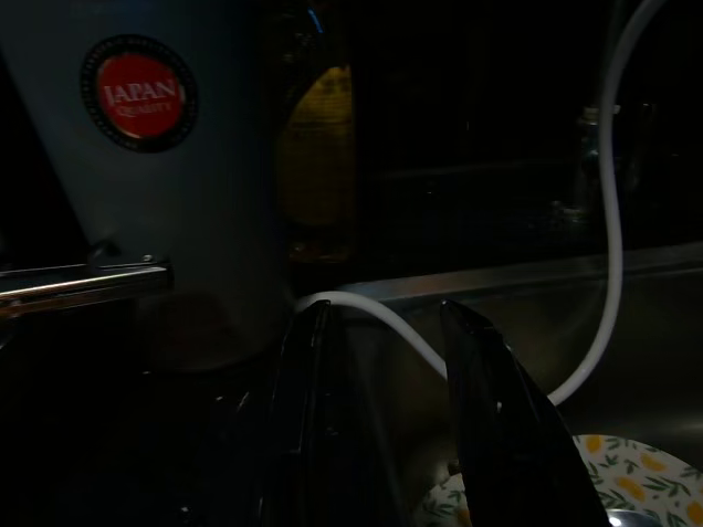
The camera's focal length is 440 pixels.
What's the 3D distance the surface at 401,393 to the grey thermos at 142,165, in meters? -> 0.247m
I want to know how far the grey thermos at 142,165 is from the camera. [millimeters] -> 200mm
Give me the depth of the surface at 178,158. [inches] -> 8.0in
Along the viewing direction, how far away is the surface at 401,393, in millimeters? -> 343mm
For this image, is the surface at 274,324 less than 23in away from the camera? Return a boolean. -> true
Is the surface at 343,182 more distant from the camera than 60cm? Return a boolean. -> false
